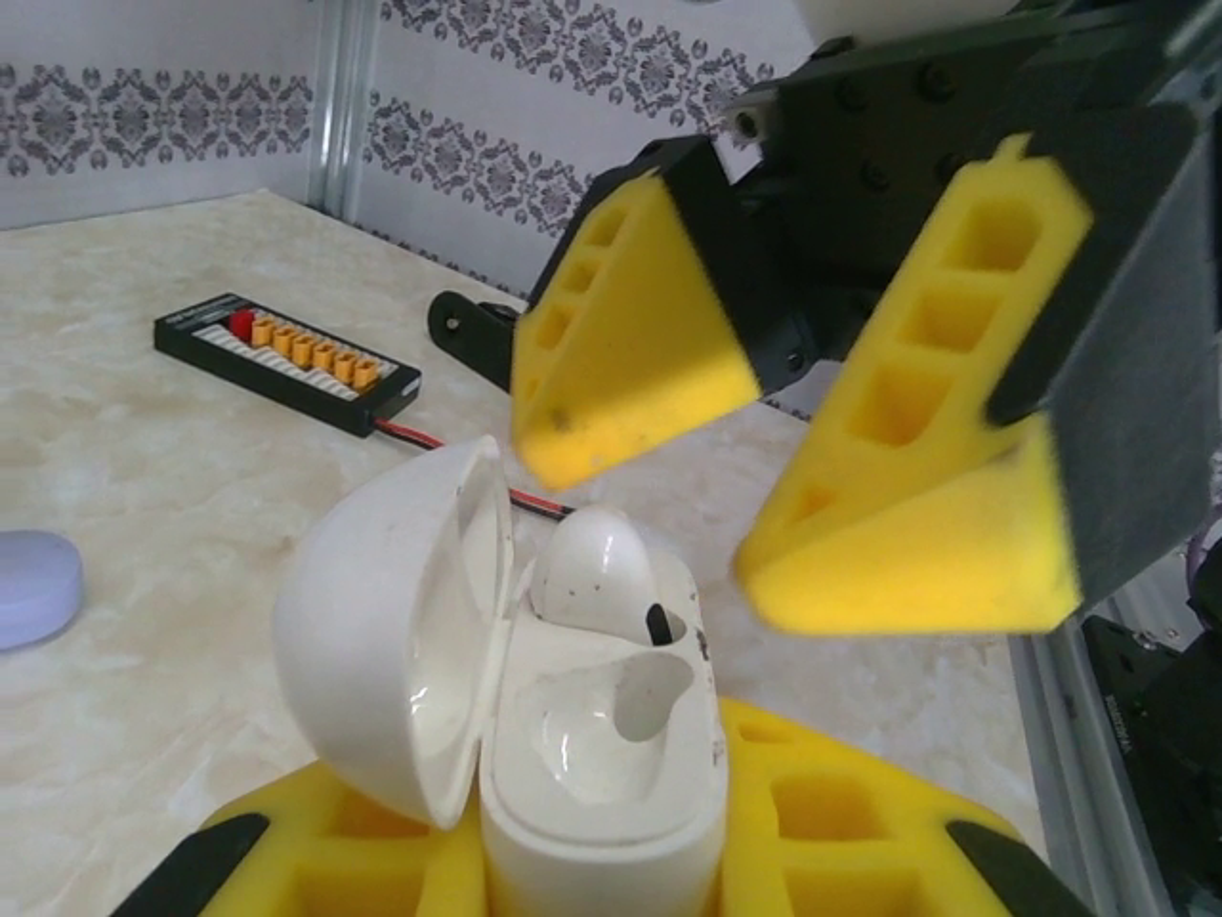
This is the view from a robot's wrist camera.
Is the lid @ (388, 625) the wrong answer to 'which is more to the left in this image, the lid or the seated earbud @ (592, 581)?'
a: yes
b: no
b: no
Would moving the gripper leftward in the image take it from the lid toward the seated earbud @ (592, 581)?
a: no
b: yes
a: no
